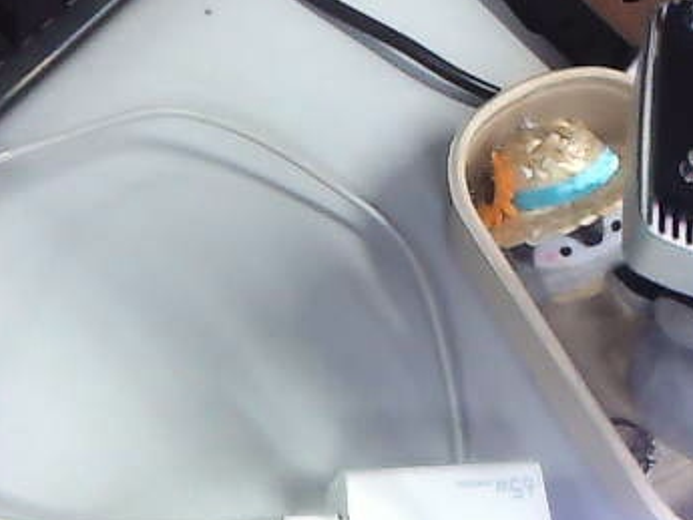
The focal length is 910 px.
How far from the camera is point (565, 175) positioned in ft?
1.04

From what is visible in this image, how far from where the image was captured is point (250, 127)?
1.175 feet

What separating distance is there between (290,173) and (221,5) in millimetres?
79

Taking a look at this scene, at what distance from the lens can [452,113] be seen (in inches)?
15.35

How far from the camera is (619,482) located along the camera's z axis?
0.31m

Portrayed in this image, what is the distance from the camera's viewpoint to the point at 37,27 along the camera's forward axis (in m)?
0.31

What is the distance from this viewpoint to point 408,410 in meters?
0.33

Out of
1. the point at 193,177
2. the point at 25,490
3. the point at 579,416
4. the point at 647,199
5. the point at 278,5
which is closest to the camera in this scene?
the point at 647,199

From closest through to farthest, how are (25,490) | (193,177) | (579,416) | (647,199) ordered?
(647,199)
(25,490)
(579,416)
(193,177)

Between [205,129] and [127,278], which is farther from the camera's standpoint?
[205,129]

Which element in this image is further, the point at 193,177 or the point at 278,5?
the point at 278,5

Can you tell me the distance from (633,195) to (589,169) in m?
0.12

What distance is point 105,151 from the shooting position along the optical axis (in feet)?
1.10

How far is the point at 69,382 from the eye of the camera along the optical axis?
30.0 centimetres

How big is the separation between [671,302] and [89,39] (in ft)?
0.76

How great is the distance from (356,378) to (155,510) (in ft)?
0.27

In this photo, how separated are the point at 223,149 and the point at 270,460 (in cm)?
12.0

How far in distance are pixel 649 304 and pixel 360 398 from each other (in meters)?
0.11

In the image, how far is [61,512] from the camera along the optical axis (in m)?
0.28

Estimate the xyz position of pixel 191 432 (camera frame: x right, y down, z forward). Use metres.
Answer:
(-0.051, 0.058, 0.305)

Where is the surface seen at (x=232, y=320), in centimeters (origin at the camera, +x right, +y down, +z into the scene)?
(-4.1, 2.1, 32.4)

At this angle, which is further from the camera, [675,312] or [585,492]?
[585,492]

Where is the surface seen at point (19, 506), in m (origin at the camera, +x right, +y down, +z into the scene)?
(-0.099, 0.075, 0.281)
